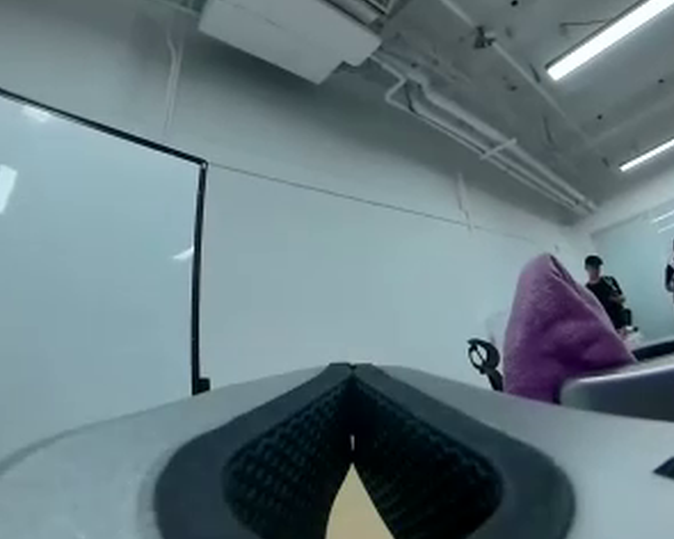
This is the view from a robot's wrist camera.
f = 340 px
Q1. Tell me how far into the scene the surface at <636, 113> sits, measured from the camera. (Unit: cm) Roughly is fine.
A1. 358 centimeters

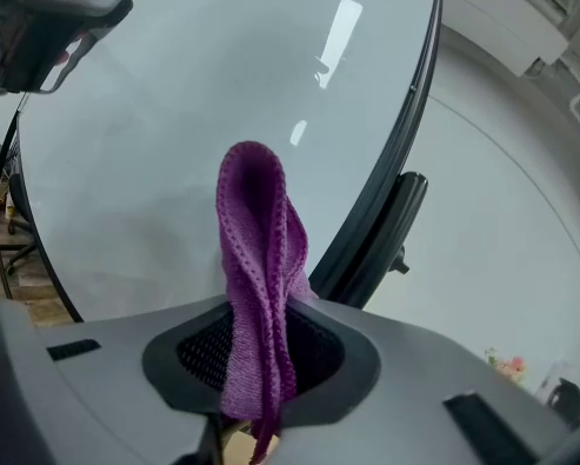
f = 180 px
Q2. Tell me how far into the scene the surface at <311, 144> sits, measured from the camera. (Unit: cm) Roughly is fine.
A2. 13 centimeters

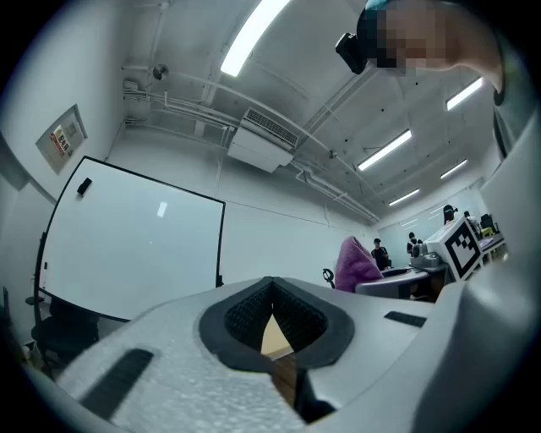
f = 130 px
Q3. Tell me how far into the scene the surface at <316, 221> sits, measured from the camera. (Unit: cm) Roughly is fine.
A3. 280 centimeters

